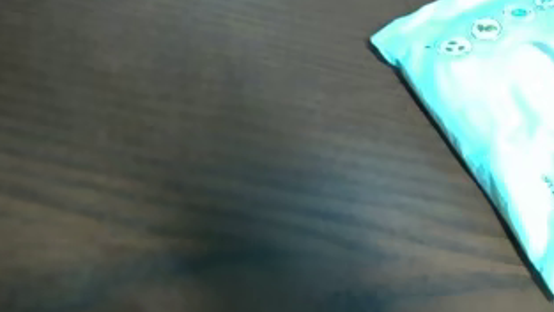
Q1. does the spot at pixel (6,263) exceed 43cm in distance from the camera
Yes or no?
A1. no

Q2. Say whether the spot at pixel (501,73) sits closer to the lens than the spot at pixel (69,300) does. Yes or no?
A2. no

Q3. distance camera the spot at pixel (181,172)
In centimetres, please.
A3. 20.8cm

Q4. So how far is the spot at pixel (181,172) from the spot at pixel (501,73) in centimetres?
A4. 12.6cm

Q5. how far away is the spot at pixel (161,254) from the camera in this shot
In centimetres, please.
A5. 19.3cm

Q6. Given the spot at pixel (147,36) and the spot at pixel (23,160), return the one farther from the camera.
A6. the spot at pixel (147,36)

